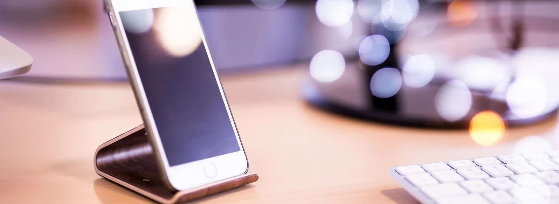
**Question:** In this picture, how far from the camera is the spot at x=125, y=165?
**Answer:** Approx. 18.8 inches.

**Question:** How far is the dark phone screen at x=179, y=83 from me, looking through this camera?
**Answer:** Approx. 18.1 inches.

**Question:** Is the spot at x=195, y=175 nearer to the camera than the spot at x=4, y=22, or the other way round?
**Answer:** The spot at x=195, y=175.

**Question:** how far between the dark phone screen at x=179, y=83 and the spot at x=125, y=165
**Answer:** Approx. 2.7 inches.

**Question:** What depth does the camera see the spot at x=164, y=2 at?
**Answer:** Approx. 18.6 inches.

